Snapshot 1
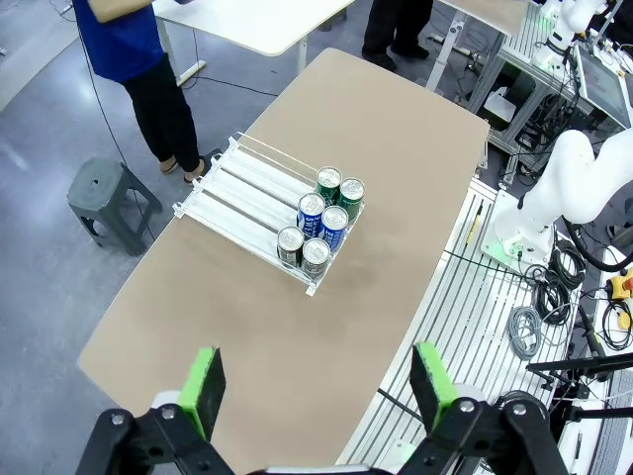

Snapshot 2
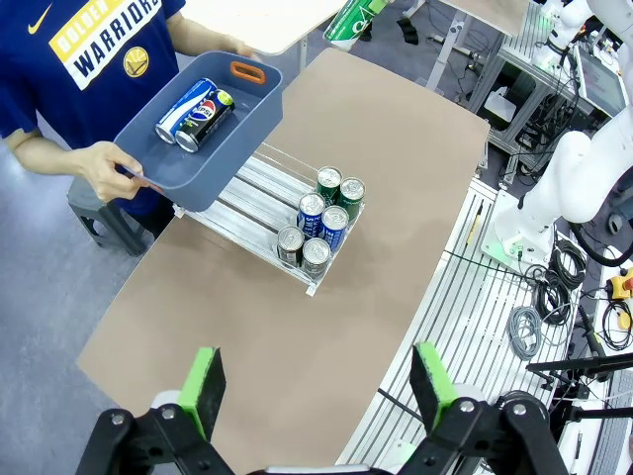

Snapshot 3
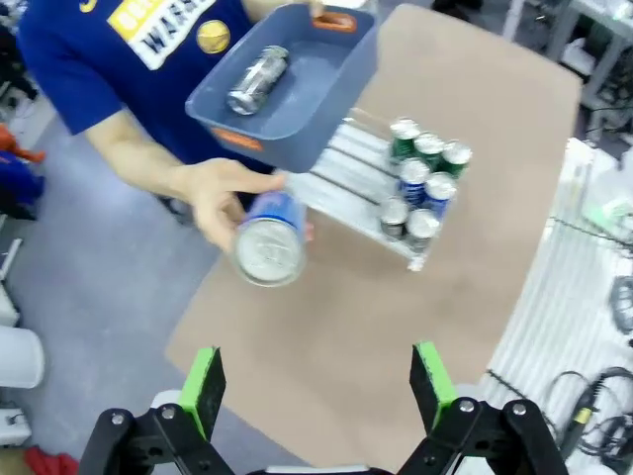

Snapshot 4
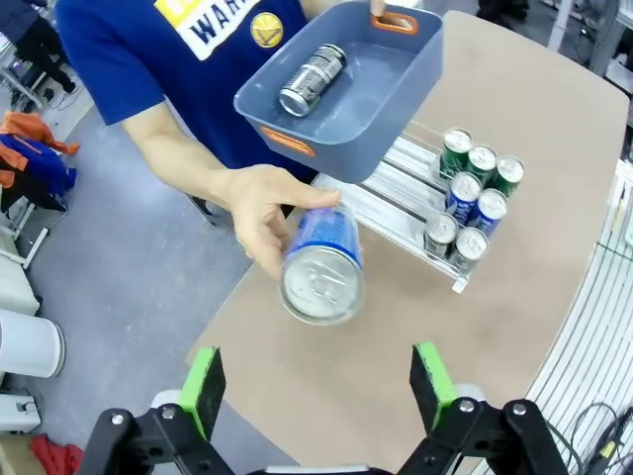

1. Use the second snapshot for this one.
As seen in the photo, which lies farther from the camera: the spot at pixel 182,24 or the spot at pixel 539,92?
the spot at pixel 539,92
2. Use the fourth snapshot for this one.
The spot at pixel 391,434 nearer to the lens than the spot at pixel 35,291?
yes
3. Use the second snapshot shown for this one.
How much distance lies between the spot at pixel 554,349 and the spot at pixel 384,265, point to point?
0.623m
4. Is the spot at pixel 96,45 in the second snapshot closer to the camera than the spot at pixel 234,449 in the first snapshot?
yes
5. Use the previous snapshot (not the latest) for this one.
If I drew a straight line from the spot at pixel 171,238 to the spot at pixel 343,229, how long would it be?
1.369m
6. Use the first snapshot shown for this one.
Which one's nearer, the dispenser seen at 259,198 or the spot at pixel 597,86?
the dispenser seen at 259,198
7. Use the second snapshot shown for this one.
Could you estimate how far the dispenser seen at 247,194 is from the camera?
0.833m
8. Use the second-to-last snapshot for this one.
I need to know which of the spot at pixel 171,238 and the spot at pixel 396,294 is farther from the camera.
the spot at pixel 171,238
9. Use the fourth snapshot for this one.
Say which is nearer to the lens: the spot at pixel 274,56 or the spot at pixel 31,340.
the spot at pixel 274,56
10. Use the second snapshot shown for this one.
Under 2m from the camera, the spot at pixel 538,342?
yes
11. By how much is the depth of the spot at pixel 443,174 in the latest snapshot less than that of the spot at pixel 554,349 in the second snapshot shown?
0.212m
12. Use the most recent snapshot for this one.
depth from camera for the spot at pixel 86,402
1.654m
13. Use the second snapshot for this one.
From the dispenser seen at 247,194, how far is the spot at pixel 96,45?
0.484m
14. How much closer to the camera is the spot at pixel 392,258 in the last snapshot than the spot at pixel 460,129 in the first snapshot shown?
0.303m
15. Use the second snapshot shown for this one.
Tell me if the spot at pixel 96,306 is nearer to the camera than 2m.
yes
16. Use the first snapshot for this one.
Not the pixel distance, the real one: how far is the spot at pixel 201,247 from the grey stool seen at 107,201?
0.841m
